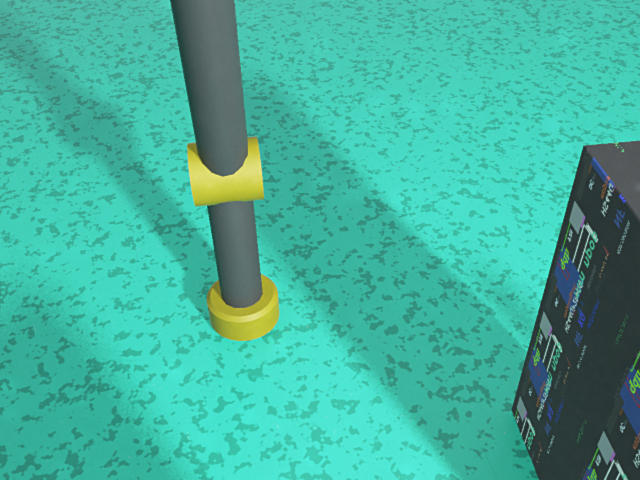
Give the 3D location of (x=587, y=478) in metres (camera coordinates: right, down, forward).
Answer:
(0.184, 0.164, 0.484)

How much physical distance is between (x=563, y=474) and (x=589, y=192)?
8.74 inches

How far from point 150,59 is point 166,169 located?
1.054 ft

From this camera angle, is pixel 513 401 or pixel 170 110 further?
pixel 170 110

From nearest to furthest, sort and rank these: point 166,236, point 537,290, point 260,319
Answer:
point 260,319 → point 537,290 → point 166,236

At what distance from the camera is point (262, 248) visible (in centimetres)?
79.8

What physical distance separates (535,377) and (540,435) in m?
0.047

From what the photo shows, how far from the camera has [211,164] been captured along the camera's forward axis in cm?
56.3

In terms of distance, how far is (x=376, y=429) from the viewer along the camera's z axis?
61.6 centimetres

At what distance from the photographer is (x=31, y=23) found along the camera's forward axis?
1268 mm

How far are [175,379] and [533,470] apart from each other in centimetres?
32.8

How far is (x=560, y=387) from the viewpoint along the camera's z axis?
51.5 cm

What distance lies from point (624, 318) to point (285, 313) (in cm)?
37.8

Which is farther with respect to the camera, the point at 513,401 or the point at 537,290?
the point at 537,290

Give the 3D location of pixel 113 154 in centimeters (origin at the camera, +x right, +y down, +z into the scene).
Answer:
(-27.8, -11.5, 94.7)

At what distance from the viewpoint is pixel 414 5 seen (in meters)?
1.297

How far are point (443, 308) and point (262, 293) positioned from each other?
0.614 feet

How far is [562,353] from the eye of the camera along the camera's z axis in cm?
50.6

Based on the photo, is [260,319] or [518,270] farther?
[518,270]

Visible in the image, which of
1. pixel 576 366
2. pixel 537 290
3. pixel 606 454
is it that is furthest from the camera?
pixel 537 290

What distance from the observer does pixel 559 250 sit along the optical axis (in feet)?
1.619

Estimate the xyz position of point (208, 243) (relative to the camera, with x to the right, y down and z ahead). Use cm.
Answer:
(-12.8, 0.4, 80.7)

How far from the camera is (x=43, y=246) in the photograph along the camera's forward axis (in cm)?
80.8
